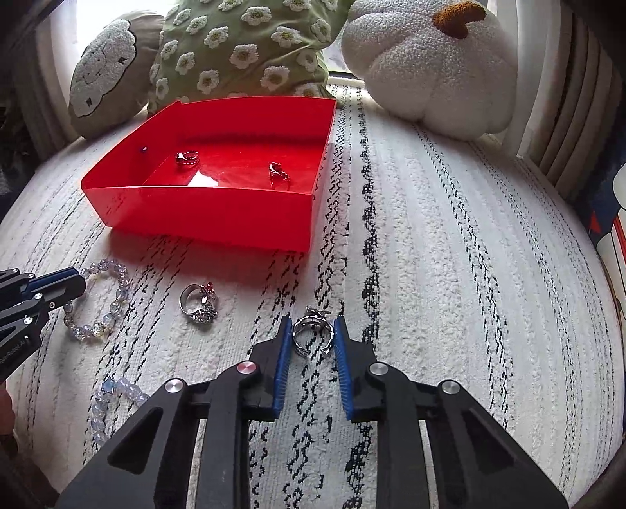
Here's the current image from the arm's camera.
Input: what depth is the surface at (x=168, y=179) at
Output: 21.2 centimeters
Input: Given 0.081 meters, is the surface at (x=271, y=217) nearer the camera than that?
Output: no
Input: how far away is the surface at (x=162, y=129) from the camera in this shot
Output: 21.4 centimeters
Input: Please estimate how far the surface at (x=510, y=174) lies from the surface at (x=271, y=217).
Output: 38.6 centimeters
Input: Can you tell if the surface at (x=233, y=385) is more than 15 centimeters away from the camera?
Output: no
